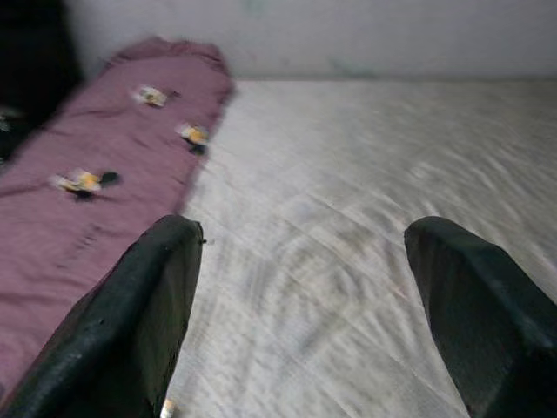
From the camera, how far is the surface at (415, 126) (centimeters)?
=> 97.1 cm
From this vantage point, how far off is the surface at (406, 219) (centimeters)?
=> 67.1 cm
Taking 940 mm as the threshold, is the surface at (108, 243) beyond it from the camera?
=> no
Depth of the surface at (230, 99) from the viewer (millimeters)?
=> 1149 mm
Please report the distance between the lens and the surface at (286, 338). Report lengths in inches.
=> 19.1 in
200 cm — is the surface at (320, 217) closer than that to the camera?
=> yes
